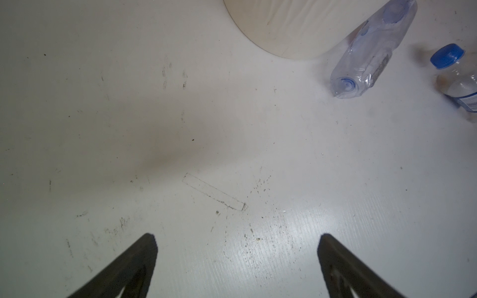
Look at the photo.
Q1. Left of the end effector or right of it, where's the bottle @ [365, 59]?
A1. right

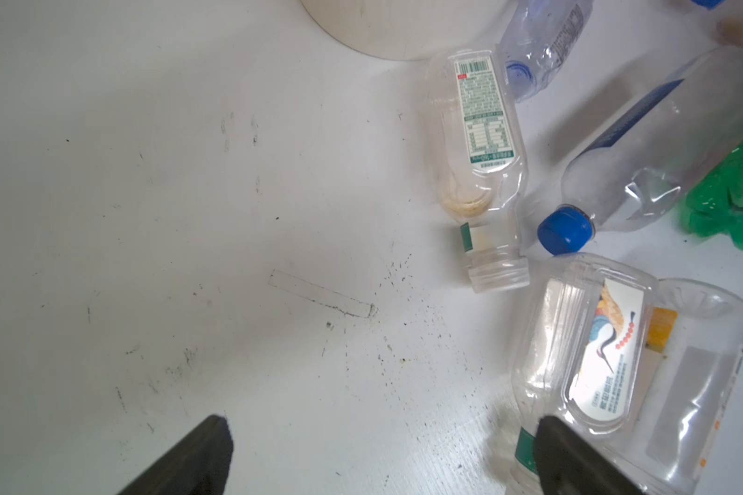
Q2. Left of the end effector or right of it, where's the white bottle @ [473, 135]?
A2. right

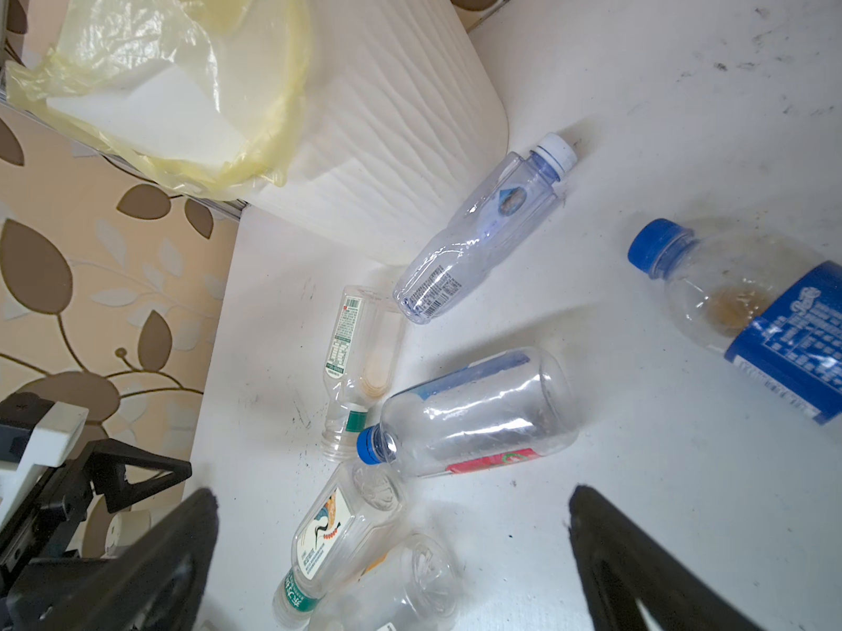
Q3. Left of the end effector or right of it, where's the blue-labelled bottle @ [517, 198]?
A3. right

